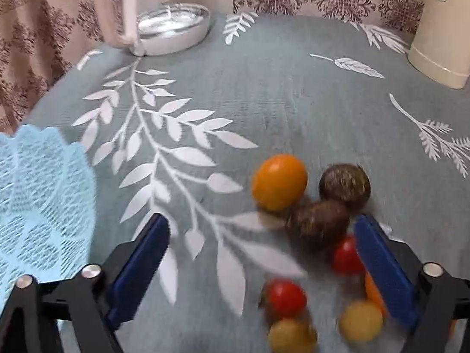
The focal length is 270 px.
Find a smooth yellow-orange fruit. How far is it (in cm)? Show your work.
Pixel: (280, 181)
Endpoints: (257, 204), (300, 161)
Size in pixels = √((300 − 257)² + (204 − 161)²) = 61 px
True size ≈ 4.4 cm
Distance from the camera = focal length × true size ÷ size in pixels = 270 × 4.4 ÷ 61 = 19.5 cm
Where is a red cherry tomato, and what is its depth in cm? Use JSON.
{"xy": [347, 262], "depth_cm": 14.9}
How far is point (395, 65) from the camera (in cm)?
38.4
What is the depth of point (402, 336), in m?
0.123
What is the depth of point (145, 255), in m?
0.085
